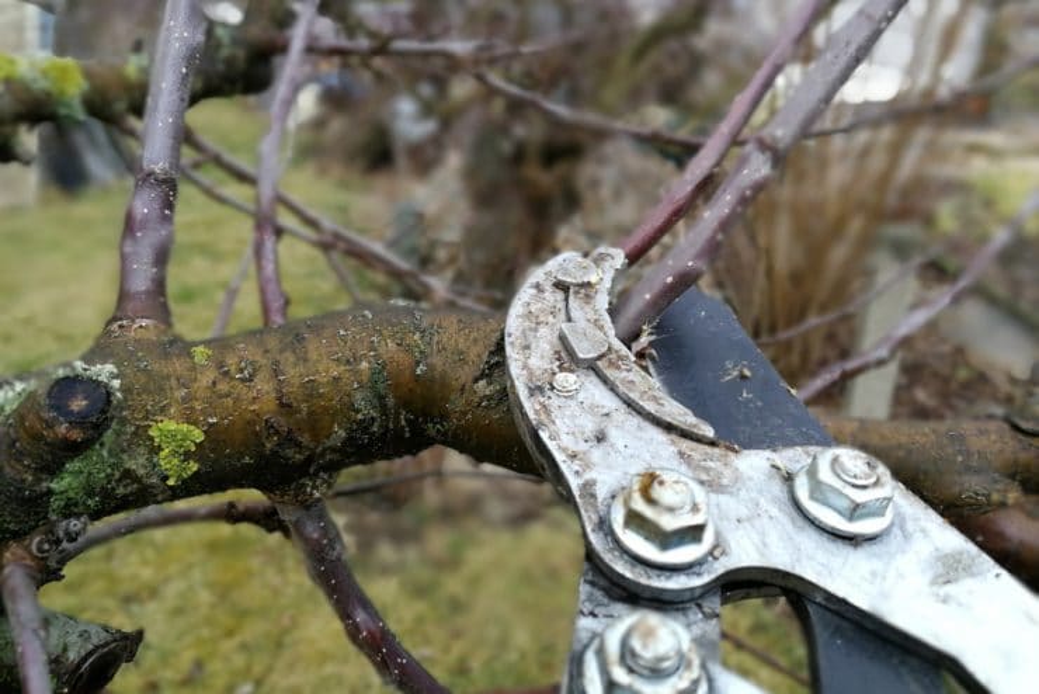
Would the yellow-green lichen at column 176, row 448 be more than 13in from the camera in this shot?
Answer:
No
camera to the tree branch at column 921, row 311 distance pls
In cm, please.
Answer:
35.5cm
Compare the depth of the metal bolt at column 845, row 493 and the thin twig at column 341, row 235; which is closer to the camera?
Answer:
The metal bolt
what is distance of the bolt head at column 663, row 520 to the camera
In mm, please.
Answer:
227mm
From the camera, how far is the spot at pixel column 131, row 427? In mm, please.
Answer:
234mm
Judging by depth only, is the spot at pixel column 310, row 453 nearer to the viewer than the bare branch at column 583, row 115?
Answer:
Yes
